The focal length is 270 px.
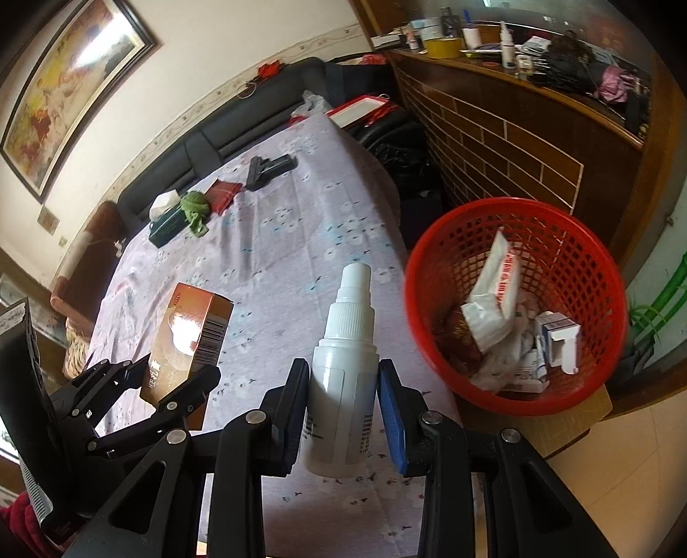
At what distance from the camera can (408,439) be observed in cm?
6.5

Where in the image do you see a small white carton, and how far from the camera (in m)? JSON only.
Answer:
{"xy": [558, 339], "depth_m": 0.176}

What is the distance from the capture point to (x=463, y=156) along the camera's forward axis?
2.262ft

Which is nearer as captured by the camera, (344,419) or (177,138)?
(344,419)

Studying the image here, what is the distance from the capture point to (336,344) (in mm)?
103

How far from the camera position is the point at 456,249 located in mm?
251

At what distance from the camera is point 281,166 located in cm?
49.7

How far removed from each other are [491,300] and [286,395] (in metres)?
0.203

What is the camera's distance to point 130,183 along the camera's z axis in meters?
1.450

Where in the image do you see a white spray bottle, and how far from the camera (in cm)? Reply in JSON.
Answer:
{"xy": [342, 379], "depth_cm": 9.7}

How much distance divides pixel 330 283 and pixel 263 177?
338 mm

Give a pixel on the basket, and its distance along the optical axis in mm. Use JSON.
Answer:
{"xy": [432, 239], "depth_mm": 232}

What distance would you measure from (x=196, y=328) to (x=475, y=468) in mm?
167

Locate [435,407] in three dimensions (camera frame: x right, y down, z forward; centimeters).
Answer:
(7.5, 10.3, 18.8)

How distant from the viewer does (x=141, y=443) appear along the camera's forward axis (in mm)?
90

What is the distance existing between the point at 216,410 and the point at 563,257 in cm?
42.4

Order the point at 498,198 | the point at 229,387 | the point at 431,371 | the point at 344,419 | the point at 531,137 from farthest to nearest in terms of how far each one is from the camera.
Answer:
1. the point at 531,137
2. the point at 229,387
3. the point at 498,198
4. the point at 431,371
5. the point at 344,419

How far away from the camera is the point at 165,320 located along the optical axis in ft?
0.526

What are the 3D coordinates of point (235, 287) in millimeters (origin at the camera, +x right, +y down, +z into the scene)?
(-154, 10, 361)

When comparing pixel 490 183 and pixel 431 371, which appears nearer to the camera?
pixel 431 371
